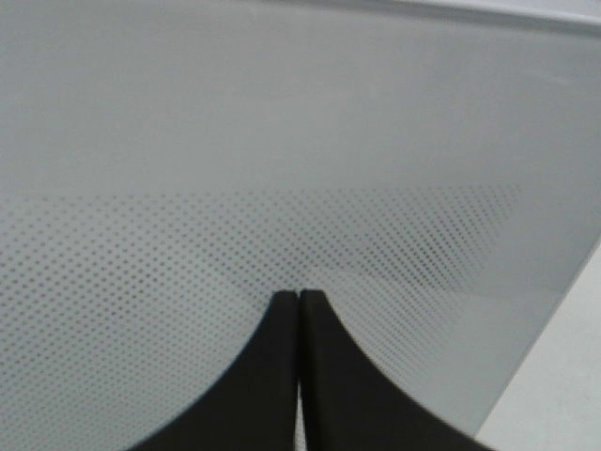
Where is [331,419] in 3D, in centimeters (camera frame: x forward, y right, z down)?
(6.5, 0.5, 3.0)

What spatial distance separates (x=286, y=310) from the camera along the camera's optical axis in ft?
0.34

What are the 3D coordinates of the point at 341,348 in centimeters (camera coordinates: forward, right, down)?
(8.8, 0.8, 2.7)

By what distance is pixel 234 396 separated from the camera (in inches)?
2.86

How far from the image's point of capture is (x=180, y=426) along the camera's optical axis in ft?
0.21

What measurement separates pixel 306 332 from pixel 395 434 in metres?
0.04

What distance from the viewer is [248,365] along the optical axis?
3.28 inches

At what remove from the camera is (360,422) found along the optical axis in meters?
0.07

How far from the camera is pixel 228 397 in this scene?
0.238 feet

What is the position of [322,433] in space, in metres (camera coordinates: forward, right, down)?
(0.063, 0.003, 0.031)

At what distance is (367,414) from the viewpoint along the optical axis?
6.7cm

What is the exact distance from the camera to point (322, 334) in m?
0.09

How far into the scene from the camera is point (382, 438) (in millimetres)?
60

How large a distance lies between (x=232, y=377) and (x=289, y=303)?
0.03 metres
